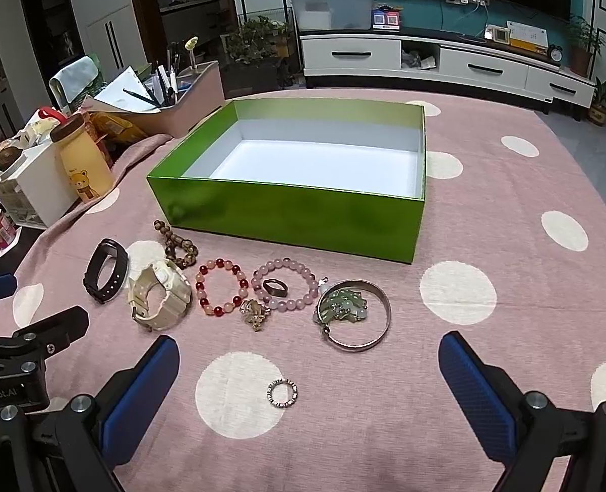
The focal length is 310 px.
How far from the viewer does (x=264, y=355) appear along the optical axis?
229mm

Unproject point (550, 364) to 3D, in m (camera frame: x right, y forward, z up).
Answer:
(0.202, 0.179, -0.097)

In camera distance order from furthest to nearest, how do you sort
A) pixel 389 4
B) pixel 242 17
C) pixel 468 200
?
pixel 242 17, pixel 389 4, pixel 468 200

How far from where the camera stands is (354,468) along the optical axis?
162 millimetres

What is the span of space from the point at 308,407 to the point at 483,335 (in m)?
0.15

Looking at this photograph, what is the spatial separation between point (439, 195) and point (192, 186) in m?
0.27

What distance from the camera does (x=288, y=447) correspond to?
177 mm

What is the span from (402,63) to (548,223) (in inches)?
68.03

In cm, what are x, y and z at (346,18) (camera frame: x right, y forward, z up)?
(24.7, 145.8, 134.3)

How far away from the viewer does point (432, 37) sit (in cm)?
139.1

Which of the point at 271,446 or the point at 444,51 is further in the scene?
the point at 444,51

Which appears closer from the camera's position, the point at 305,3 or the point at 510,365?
the point at 510,365

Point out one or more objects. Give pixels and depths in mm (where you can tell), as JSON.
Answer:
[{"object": "black watch", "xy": [106, 270]}, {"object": "cream watch", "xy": [161, 296]}, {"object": "empty green box", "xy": [285, 214], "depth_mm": 274}, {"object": "silver bangle", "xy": [389, 314]}, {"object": "lilac bead bracelet", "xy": [288, 283]}, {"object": "red bead bracelet", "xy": [222, 280]}]

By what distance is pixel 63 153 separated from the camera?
0.36 meters

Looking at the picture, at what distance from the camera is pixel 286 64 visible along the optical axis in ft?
5.83

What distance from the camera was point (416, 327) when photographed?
22.8 centimetres

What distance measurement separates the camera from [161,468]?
0.547 feet

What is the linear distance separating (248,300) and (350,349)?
9.9 cm
